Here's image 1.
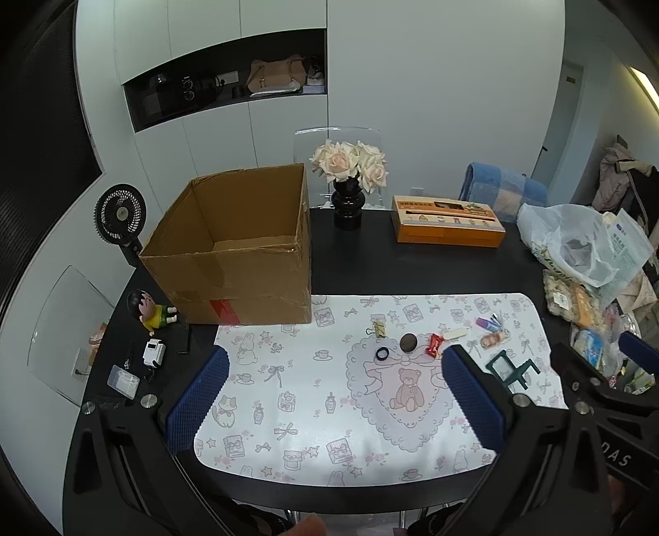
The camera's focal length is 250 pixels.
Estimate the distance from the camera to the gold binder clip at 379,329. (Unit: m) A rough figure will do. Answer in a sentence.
Seen from the camera, the gold binder clip at 379,329 lies at a depth of 0.50 meters.
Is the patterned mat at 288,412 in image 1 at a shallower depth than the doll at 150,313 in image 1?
Yes
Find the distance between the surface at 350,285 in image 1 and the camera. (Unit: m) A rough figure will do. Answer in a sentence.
From where the picture was taken, the surface at 350,285 in image 1 is about 0.58 meters away.
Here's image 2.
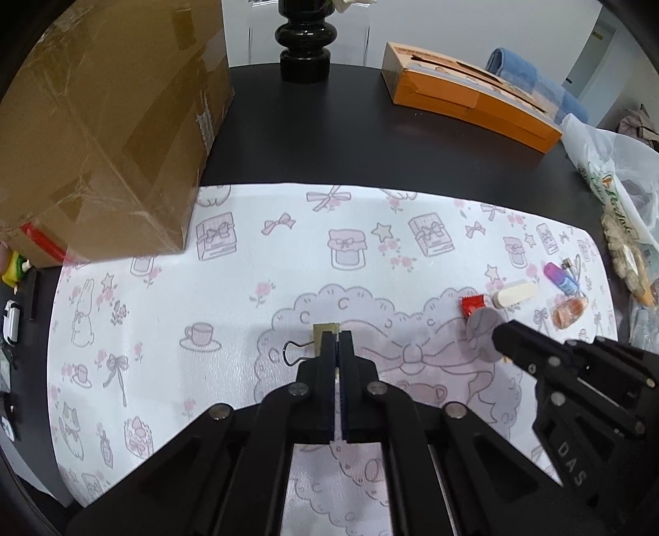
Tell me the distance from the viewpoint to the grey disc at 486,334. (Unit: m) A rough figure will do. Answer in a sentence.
The photo places the grey disc at 486,334 at a depth of 0.14 meters.
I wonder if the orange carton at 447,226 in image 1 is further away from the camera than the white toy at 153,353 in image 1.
Yes
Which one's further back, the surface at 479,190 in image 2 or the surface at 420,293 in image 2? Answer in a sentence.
Between the surface at 479,190 in image 2 and the surface at 420,293 in image 2, the more distant from the lens is the surface at 479,190 in image 2.
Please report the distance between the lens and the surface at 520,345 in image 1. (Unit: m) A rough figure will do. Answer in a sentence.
Measured from the camera, the surface at 520,345 in image 1 is 0.46 meters away.
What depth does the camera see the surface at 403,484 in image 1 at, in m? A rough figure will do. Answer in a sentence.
The camera sees the surface at 403,484 in image 1 at a depth of 0.30 meters.
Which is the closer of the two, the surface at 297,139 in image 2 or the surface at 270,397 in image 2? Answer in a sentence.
Comparing the surface at 297,139 in image 2 with the surface at 270,397 in image 2, the nearer to the camera is the surface at 270,397 in image 2.
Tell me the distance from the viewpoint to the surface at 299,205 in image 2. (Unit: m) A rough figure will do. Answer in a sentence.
The estimated depth of the surface at 299,205 in image 2 from the camera is 0.22 meters.
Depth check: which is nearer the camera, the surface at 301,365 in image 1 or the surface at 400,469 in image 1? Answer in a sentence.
Between the surface at 301,365 in image 1 and the surface at 400,469 in image 1, the one more in the foreground is the surface at 400,469 in image 1.
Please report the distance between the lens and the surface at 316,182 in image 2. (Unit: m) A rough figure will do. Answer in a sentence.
The depth of the surface at 316,182 in image 2 is 0.23 meters.
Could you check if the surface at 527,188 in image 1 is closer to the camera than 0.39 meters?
No
